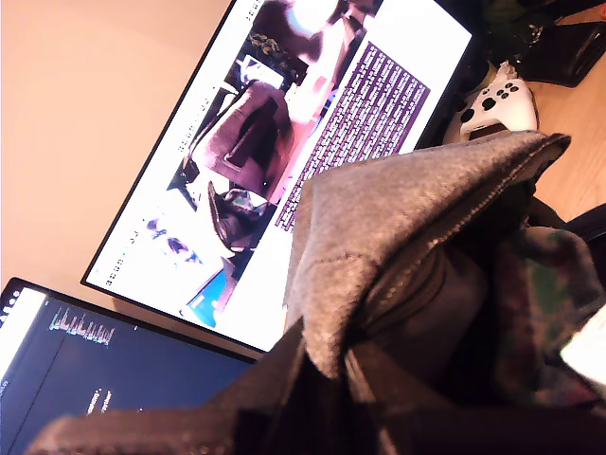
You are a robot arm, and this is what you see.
[INFO] true distance the spot at (98, 388) to the spot at (52, 158): 29.1cm
[INFO] viewer distance to the spot at (301, 333): 11.1cm
[INFO] camera-to-spot at (264, 293) distance: 56.1cm
